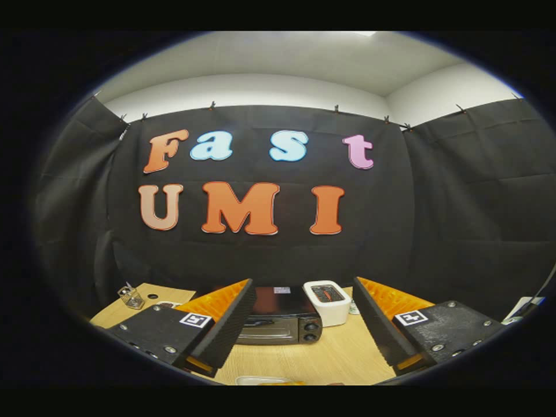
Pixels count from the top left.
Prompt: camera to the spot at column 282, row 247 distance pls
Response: Approx. 958 millimetres.

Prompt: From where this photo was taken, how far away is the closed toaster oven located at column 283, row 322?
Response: Approx. 403 millimetres.

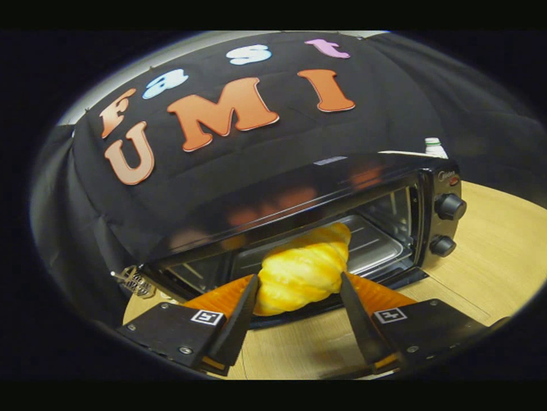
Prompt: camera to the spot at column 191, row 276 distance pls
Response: Approx. 203 millimetres.

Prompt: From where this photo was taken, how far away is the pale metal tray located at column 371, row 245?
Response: Approx. 209 millimetres.

